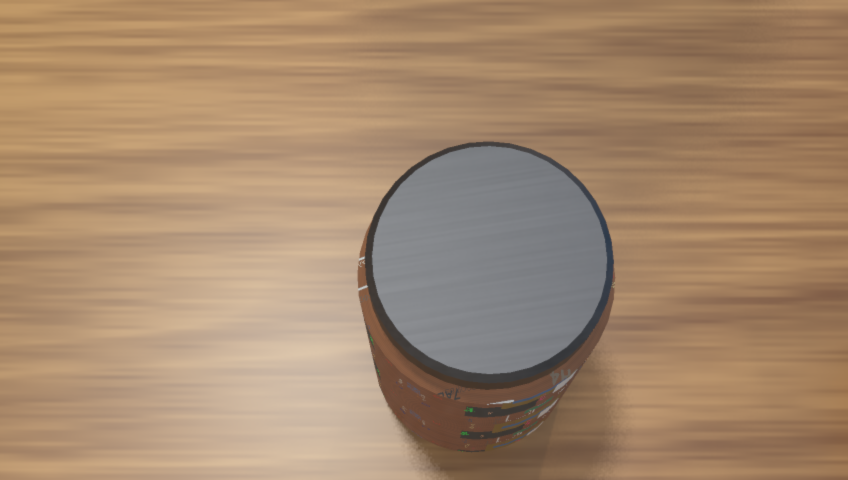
1. Tell me the distance between the jar at pixel (483, 292) and the spot at (576, 288). Roughly is fine. Answer in a sentence.
The jar at pixel (483, 292) and the spot at (576, 288) are 0.02 metres apart.
2. Tell me the distance between the spot at (195, 419) and the spot at (617, 242). Roughly is fine. Answer in a sentence.
The spot at (195, 419) and the spot at (617, 242) are 0.16 metres apart.
3. Tell me the distance between the spot at (358, 346) and the spot at (146, 39). Roughly is fine. Answer in a sentence.
The spot at (358, 346) and the spot at (146, 39) are 0.14 metres apart.
4. Tell me the distance between the spot at (494, 454) and the spot at (426, 304). Roughly is fine. Answer in a sentence.
The spot at (494, 454) and the spot at (426, 304) are 0.15 metres apart.
